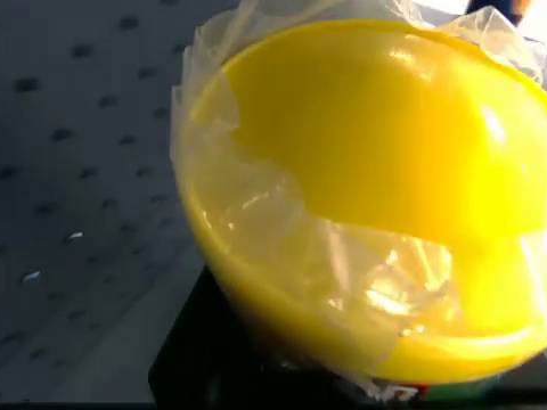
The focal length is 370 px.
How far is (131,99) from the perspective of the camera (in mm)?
196

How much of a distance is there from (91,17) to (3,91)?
4.6 centimetres

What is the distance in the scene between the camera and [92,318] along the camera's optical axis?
233 millimetres

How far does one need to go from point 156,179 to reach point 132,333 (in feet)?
0.34

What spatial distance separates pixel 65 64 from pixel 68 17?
0.02m

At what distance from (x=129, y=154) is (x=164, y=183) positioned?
3.8 cm

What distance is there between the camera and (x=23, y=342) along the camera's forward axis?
0.658 feet

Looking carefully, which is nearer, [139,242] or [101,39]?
[101,39]

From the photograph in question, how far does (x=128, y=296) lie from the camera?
25.1 cm

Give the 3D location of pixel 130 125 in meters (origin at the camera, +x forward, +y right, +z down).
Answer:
(0.202, -0.074, -0.041)

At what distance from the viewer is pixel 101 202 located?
205mm

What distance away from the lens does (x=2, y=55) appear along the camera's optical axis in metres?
0.14

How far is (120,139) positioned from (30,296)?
0.09 m

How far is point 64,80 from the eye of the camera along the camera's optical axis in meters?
0.16

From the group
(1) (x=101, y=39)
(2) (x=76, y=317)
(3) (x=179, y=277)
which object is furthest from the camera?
(3) (x=179, y=277)

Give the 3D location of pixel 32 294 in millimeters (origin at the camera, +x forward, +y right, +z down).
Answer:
(193, -119, 44)

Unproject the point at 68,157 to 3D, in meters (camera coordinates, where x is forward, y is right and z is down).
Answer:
(0.179, -0.093, -0.022)

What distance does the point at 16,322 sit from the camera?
193mm

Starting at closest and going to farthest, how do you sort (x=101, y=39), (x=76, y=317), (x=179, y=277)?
(x=101, y=39) → (x=76, y=317) → (x=179, y=277)

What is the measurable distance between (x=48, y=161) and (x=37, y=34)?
0.169ft

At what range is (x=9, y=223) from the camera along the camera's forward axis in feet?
0.55

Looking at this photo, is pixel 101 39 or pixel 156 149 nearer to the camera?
pixel 101 39

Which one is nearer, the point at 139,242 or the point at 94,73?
the point at 94,73
